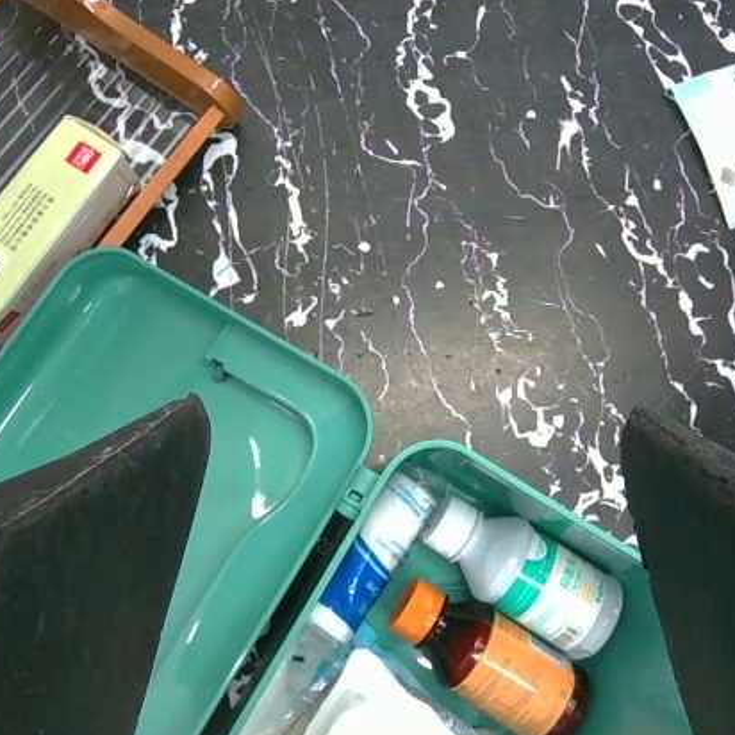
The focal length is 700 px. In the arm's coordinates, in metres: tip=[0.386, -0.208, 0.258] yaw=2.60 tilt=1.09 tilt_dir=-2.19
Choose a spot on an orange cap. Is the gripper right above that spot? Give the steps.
Orange cap: at (418, 611)
Where the gripper would land: (366, 447)
Error right in the image ≈ 0.033 m
Error up in the image ≈ -0.074 m
Image right, in the arm's axes = (cos(yaw), sin(yaw)) = (cos(2.60), sin(2.60)) = (-0.857, 0.516)
Image up, in the arm's axes = (-sin(yaw), cos(yaw)) = (-0.516, -0.857)
Move = error right × image right + error up × image up = 0.033 × (-0.857, 0.516) + (-0.074) × (-0.516, -0.857) = (0.010, 0.080) m
Goal = tip + move = (0.386, -0.208) + (0.010, 0.080) = (0.396, -0.128) m
Length of the move = √(0.010² + 0.080²) = 0.081 m
Lined up (within 0.02 m)? 0.081 ≥ 0.02, so no
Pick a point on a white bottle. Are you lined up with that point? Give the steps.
White bottle: at (521, 571)
Where the gripper would land: (366, 447)
Error right in the image ≈ 0.081 m
Error up in the image ≈ -0.055 m
Image right, in the arm's axes = (cos(yaw), sin(yaw)) = (cos(2.60), sin(2.60)) = (-0.857, 0.516)
Image up, in the arm's axes = (-sin(yaw), cos(yaw)) = (-0.516, -0.857)
Move = error right × image right + error up × image up = 0.081 × (-0.857, 0.516) + (-0.055) × (-0.516, -0.857) = (-0.041, 0.089) m
Goal = tip + move = (0.386, -0.208) + (-0.041, 0.089) = (0.345, -0.119) m
Length of the move = √((-0.041)² + 0.089²) = 0.098 m
Lined up (within 0.02 m)? 0.098 ≥ 0.02, so no
